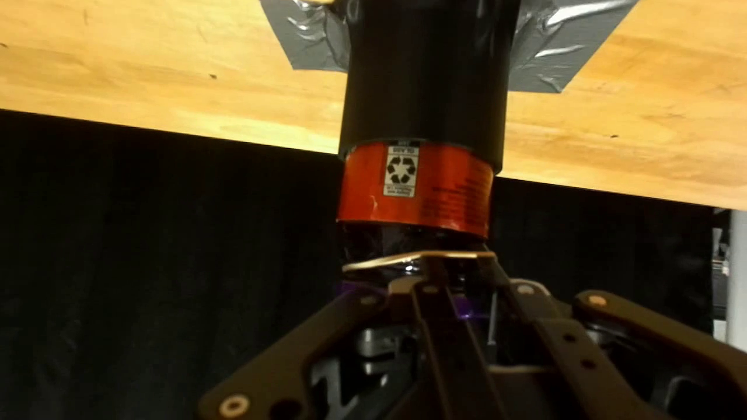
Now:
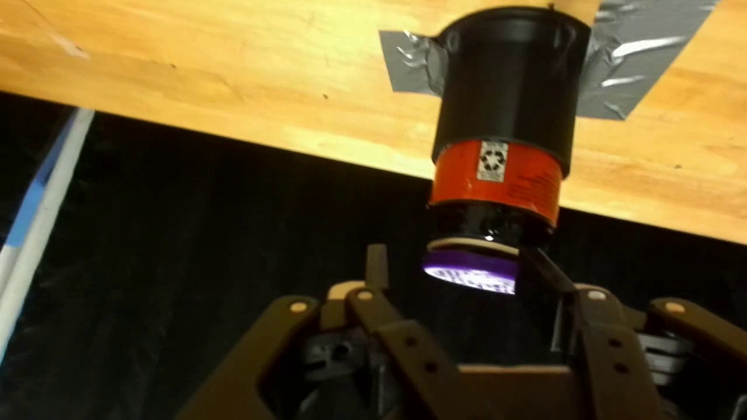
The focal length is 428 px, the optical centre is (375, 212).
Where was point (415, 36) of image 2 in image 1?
[307, 3]
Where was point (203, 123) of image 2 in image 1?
[75, 109]
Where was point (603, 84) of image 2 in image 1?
[537, 55]
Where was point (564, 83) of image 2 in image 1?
[490, 62]
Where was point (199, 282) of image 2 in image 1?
[110, 285]
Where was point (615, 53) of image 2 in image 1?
[550, 21]
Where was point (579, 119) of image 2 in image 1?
[511, 93]
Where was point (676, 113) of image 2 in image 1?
[615, 83]
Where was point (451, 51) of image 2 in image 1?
[352, 22]
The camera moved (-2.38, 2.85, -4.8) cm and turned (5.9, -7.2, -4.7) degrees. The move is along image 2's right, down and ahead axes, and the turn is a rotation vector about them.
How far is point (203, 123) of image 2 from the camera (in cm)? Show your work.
Same point in image 1: (75, 109)
Lens distortion: small
With the camera's turn undone = (75, 109) rotated by (-5.9, 7.2, 4.7) degrees = (161, 141)
Shift in x = 161 − 203 = -42 px
Pixels from centre = 161 − 375 = -214 px
Depth = (focal length × move right − pixels from centre × move ahead) ÷ shift = (428 × (-2.38) − (-214) × (-4.8)) ÷ (-42) = (-1018.64 − 1027.2) ÷ (-42) = -2045.84 ÷ (-42) = 48.7 cm
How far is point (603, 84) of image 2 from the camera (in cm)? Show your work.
Same point in image 1: (537, 55)
Lens distortion: small
With the camera's turn undone = (537, 55) rotated by (-5.9, 7.2, 4.7) degrees = (607, 112)
Shift in y = 112 − 84 = 28 px
Pixels from centre = 112 − 212 = -100 px
Depth = (focal length × move down − pixels from centre × move ahead) ÷ shift = (428 × 2.85 − (-100) × (-4.8)) ÷ 28 = (1219.8 − 480) ÷ 28 = 739.8 ÷ 28 = 26.4 cm
